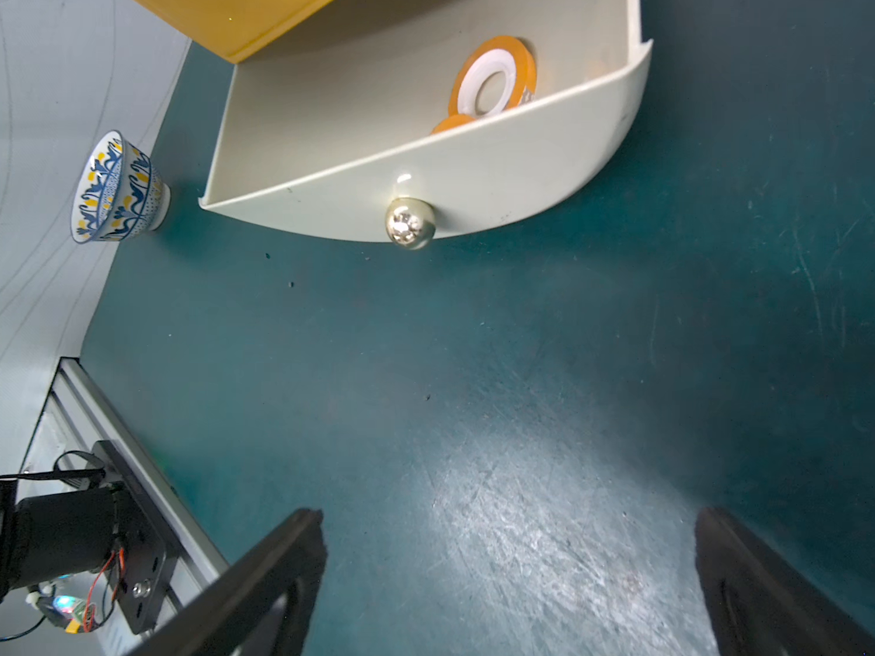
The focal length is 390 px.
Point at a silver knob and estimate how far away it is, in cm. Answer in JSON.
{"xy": [412, 227], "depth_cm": 17.6}
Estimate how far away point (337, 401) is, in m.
0.27
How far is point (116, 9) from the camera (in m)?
0.49
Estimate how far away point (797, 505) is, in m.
0.14
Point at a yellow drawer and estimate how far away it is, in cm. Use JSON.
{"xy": [233, 8], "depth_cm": 18.5}
